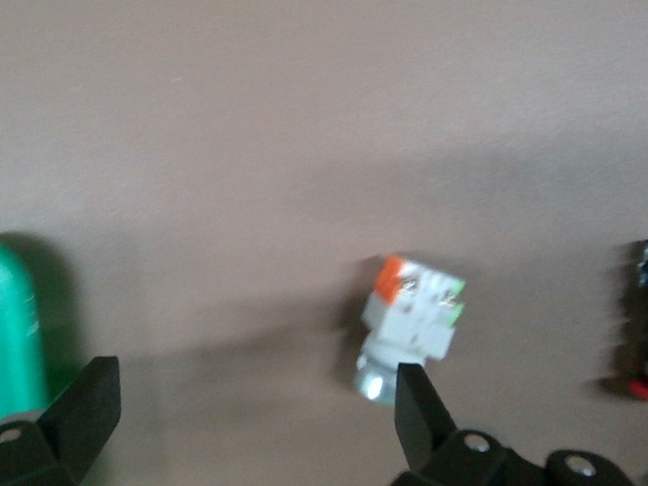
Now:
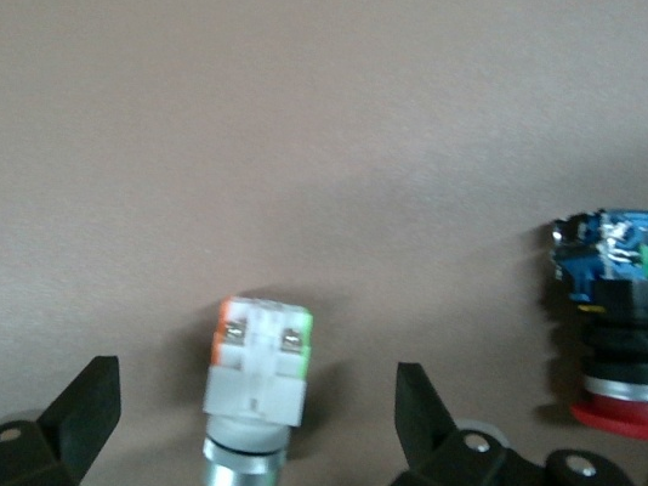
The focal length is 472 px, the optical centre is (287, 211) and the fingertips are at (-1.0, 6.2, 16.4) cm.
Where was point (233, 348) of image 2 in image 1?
[407, 296]
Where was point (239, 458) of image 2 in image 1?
[392, 374]
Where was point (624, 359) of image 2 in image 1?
out of view
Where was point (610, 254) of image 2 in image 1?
out of view
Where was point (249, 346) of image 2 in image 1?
[419, 298]
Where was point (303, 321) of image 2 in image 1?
[459, 286]
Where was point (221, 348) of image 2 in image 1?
[398, 295]
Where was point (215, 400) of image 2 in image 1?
[387, 330]
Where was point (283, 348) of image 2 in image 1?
[443, 303]
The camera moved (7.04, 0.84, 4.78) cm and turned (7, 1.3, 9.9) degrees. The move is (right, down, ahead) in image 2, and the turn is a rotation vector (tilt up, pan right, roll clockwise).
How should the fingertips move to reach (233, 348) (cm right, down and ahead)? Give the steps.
Match in image 1: (407, 296)
Lens distortion: small
Corrected for the turn = (407, 296) rotated by (-7, -1.3, -9.9) degrees = (417, 334)
Shift in x = 417 − 233 = 184 px
Pixels from centre = 417 − 287 = 130 px
Depth = (focal length × move right − pixels from centre × move ahead) ÷ shift = (472 × 7.04 − 130 × 4.78) ÷ 184 = (3322.88 − 621.4) ÷ 184 = 2701.48 ÷ 184 = 14.7 cm
Right of the camera = (x − centre x) × depth ÷ focal length = (233 − 287) × 14.7 ÷ 472 = -1.7 cm
Down from the camera = (y − centre y) × depth ÷ focal length = (348 − 211) × 14.7 ÷ 472 = 4.3 cm
Offset = (right, down, depth) − fingertips = (-1.7, 4.3, 14.7) − (-1.0, 6.2, 16.4) = (-0.7, -1.9, -1.7) cm
Would the fingertips close on that exact spot? no
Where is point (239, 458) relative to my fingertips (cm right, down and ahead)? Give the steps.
Match in image 1: (392, 374)
Lens distortion: small
Corrected for the turn = (392, 374) rotated by (-7, -1.3, -9.9) degrees = (418, 419)
Shift in x = 418 − 239 = 179 px
Pixels from centre = 418 − 287 = 131 px
Depth = (focal length × move right − pixels from centre × move ahead) ÷ shift = (472 × 7.04 − 131 × 4.78) ÷ 179 = (3322.88 − 626.18) ÷ 179 = 2696.7 ÷ 179 = 15.1 cm
Right of the camera = (x − centre x) × depth ÷ focal length = (239 − 287) × 15.1 ÷ 472 = -1.5 cm
Down from the camera = (y − centre y) × depth ÷ focal length = (458 − 211) × 15.1 ÷ 472 = 7.9 cm
Offset = (right, down, depth) − fingertips = (-1.5, 7.9, 15.1) − (-1.0, 6.2, 16.4) = (-0.5, 1.7, -1.3) cm
Would the fingertips close on that exact spot? maybe
